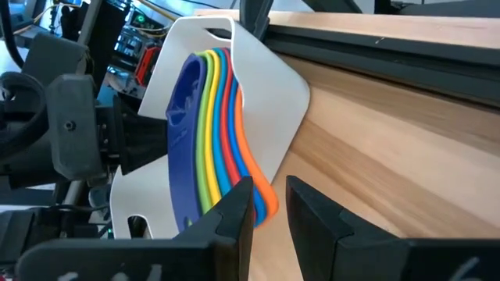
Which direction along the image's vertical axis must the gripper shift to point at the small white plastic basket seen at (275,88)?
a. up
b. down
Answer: a. up
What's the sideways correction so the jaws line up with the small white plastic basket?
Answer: Right: 0.8 centimetres.
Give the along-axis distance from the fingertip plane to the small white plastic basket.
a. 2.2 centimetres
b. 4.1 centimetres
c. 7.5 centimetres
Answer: c. 7.5 centimetres
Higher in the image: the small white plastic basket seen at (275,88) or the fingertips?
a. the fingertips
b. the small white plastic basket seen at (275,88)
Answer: b. the small white plastic basket seen at (275,88)
